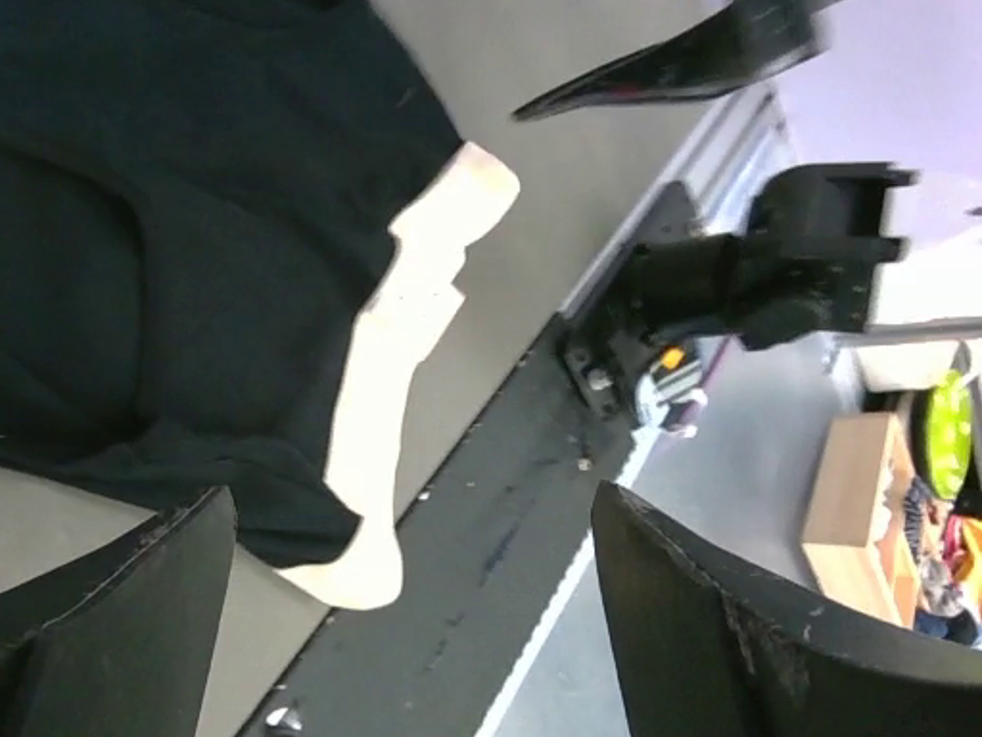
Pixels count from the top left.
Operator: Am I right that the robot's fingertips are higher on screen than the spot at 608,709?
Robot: Yes.
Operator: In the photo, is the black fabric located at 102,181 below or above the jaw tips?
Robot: Above.
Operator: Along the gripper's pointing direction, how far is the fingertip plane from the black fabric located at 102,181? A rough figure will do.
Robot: 14 cm.
